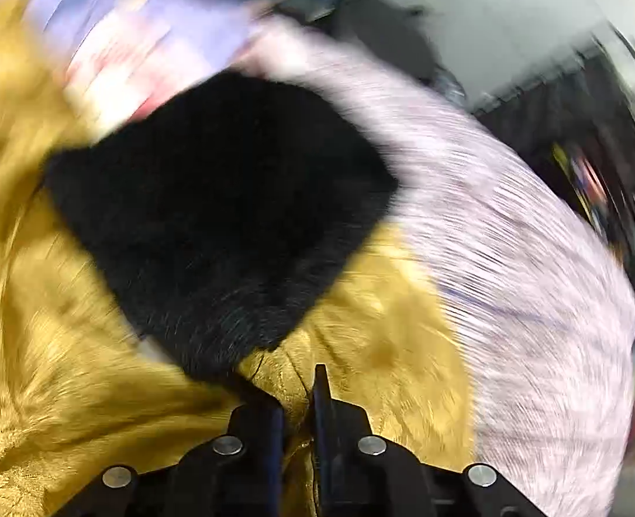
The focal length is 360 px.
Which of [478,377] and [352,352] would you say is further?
[478,377]

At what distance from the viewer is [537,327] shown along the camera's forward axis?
8.19 inches

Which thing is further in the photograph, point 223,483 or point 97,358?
point 97,358

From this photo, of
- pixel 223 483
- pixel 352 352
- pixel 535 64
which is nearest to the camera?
pixel 223 483

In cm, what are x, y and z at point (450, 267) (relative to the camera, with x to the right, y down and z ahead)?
(8.3, 0.5, 21.4)

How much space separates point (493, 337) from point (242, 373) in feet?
0.553

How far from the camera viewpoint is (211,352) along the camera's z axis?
0.113 meters

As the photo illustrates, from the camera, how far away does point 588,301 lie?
22.0 centimetres

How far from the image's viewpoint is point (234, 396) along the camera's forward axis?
0.115m

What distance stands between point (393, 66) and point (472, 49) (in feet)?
1.215

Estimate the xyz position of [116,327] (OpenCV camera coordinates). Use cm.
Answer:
(-7.2, 2.4, 11.3)

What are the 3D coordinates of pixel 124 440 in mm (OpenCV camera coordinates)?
(-65, 61, 98)

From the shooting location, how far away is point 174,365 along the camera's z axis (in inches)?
4.47

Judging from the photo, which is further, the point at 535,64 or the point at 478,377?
the point at 535,64

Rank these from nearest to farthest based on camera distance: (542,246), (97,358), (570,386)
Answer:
(97,358)
(570,386)
(542,246)

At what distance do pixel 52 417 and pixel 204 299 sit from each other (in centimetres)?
7.4

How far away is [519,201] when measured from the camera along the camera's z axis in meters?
0.254

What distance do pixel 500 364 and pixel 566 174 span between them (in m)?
0.389

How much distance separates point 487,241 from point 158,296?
0.689 feet

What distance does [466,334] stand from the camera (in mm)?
204

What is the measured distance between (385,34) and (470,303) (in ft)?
2.365

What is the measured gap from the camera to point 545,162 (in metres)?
0.468

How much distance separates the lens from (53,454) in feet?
0.291
